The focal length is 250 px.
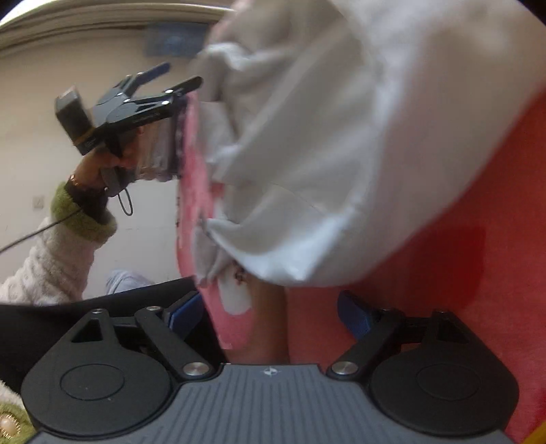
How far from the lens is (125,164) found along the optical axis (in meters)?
0.29

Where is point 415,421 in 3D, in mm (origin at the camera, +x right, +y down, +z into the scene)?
(30, 39, 35)

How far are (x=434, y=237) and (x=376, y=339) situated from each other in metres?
0.06

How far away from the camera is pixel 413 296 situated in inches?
4.35

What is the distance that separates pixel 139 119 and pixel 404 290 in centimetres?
27.5

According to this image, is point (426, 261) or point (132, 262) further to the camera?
point (132, 262)

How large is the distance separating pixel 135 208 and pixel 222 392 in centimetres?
143.8

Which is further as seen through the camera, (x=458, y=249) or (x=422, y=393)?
(x=458, y=249)

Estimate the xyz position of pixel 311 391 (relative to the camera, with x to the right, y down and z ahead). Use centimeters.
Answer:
(0.9, 3.6, 4.9)

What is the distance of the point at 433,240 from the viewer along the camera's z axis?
99 mm

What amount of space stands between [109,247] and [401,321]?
1.49m

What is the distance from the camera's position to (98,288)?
1.20m

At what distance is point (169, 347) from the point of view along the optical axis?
0.07 m

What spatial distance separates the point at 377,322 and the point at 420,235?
0.168 ft

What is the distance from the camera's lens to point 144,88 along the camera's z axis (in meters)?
1.23

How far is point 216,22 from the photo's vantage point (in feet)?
3.57

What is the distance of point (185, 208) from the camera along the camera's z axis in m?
0.68

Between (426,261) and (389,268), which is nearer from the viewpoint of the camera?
(426,261)

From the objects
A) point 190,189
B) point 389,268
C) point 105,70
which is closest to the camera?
point 389,268

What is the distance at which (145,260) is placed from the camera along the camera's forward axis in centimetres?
132.3

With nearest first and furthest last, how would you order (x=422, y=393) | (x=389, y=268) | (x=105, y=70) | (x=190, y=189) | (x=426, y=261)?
(x=422, y=393) < (x=426, y=261) < (x=389, y=268) < (x=190, y=189) < (x=105, y=70)

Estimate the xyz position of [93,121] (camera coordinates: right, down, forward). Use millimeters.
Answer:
(-208, -132, 225)
